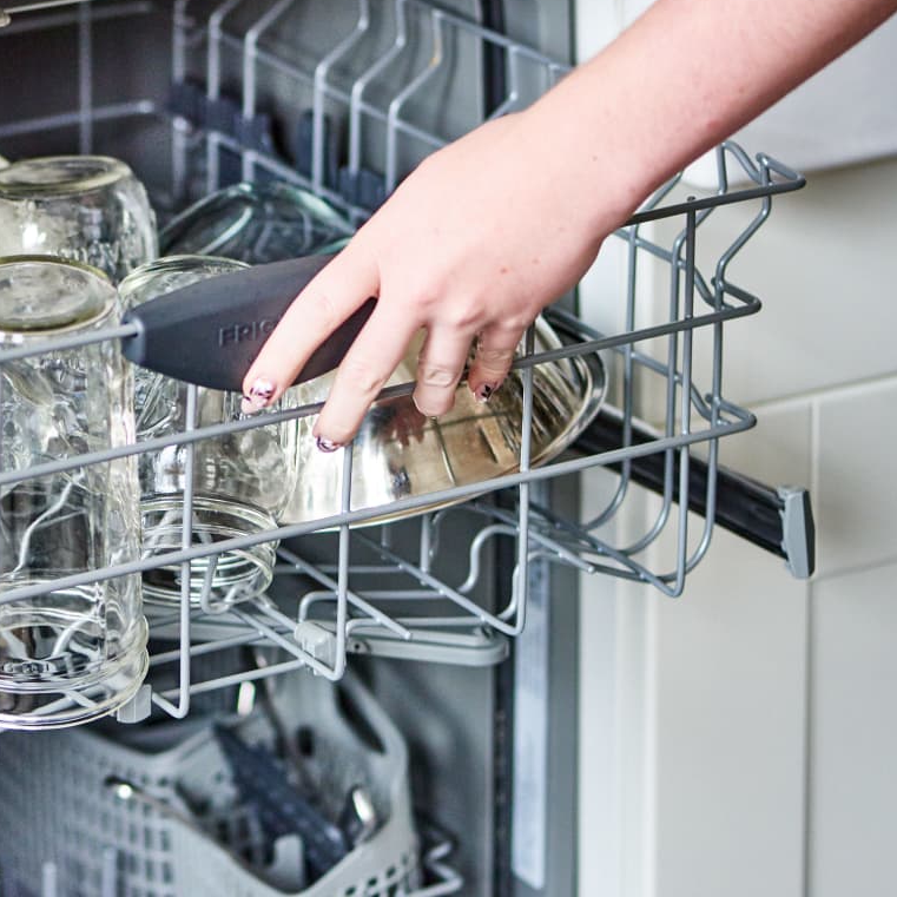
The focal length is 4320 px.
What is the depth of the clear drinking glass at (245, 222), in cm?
177.2
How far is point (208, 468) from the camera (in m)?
1.599
